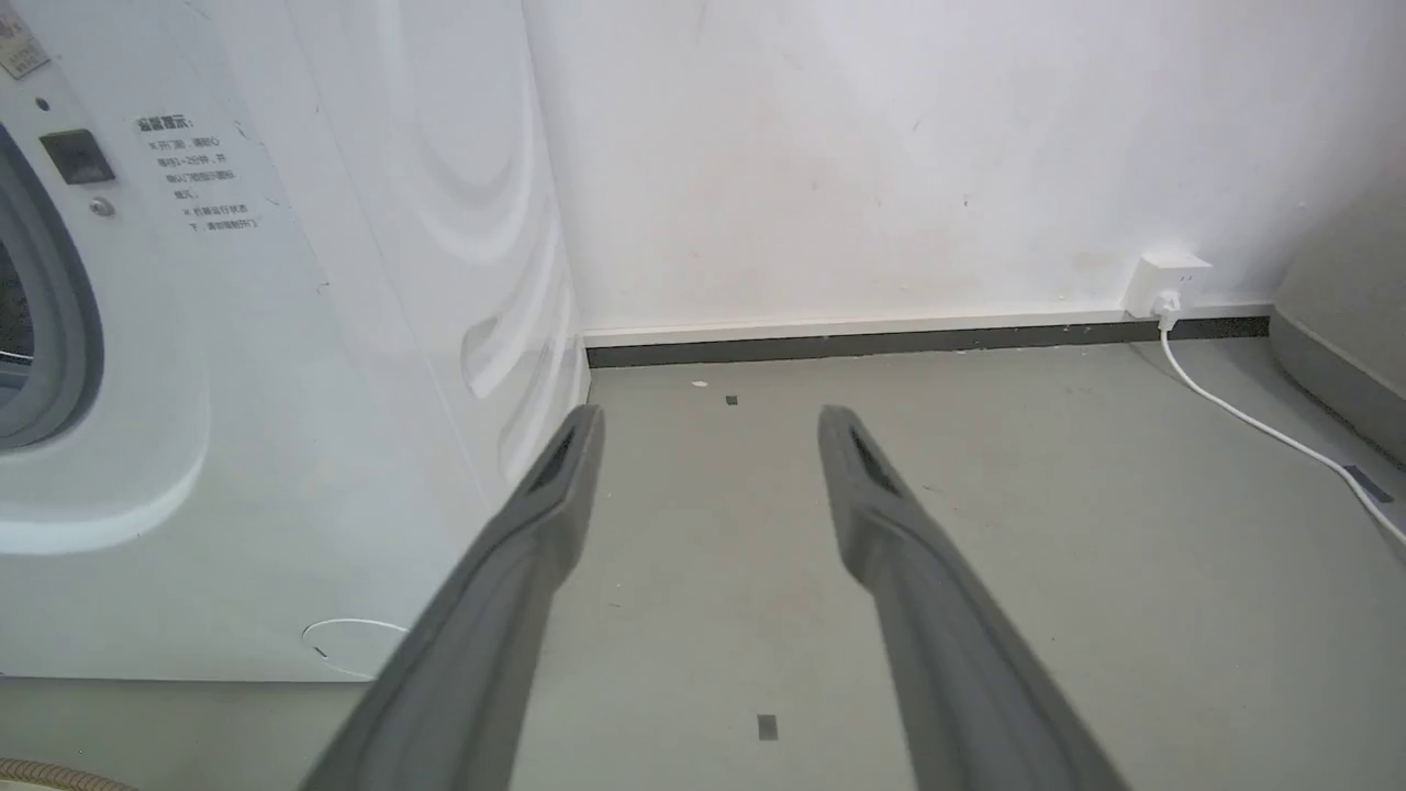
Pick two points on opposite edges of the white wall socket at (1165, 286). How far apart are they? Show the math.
Physical span ≈ 10.1 cm
Opposite edges: (1133, 273), (1195, 299)
Span in pixels = √((1195 − 1133)² + (299 − 273)²) = 67 px
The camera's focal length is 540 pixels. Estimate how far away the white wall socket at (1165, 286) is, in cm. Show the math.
Distance from the camera = focal length × physical span ÷ span in pixels = 540 × 10.1 ÷ 67 = 81.4 cm
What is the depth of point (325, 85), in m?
0.243
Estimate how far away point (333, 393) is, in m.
0.276
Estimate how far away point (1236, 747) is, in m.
0.437
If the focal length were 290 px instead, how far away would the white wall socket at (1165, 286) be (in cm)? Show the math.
Distance from the camera = focal length × physical span ÷ span in pixels = 290 × 10.1 ÷ 67 = 43.7 cm
